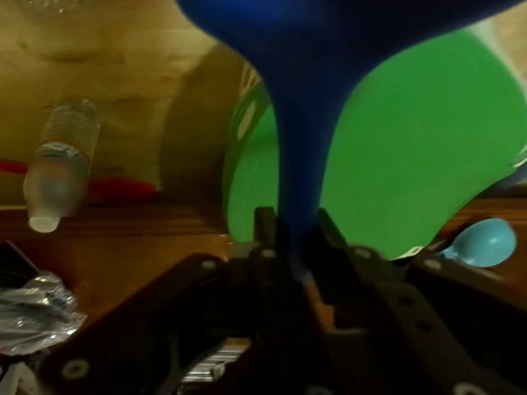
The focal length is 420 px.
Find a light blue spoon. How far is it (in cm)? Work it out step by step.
Location: (484, 243)
Opposite edges: (466, 228), (489, 267)
Span in pixels = sqrt((489 - 466)^2 + (267 - 228)^2) = 45 px
Real span: about 5.9 cm
Distance from the camera = focal length * real span / span in pixels = 420 * 5.9 / 45 = 55.1 cm
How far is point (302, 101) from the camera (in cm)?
12.0
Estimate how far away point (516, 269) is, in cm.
61.0
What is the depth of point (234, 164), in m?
0.379
